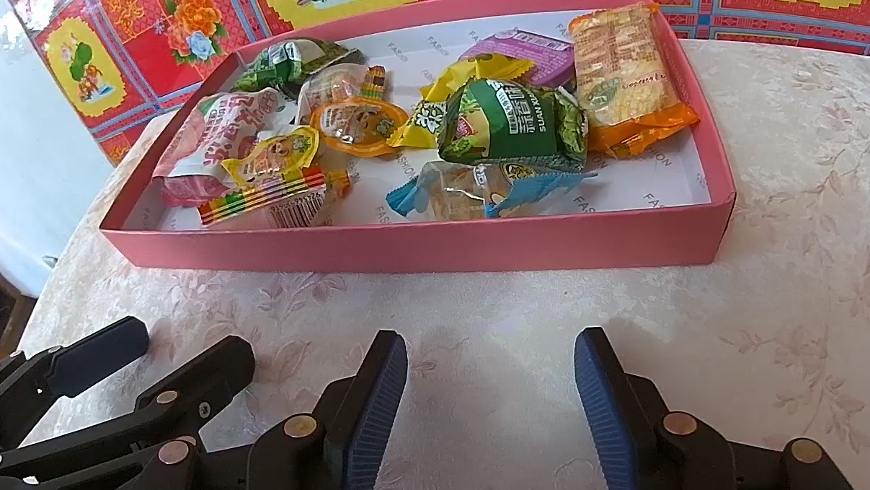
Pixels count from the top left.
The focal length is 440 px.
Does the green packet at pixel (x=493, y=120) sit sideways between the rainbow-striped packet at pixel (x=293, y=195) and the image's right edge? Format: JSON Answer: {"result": "yes"}
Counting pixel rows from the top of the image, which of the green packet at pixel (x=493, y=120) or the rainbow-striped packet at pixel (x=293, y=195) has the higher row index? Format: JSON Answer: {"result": "the rainbow-striped packet"}
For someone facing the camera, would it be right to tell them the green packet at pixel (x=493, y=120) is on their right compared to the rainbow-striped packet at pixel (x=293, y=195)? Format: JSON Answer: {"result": "no"}
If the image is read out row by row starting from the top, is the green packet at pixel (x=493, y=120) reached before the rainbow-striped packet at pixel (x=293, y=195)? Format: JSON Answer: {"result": "yes"}
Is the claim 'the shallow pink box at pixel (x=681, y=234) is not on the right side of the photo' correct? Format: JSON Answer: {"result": "no"}
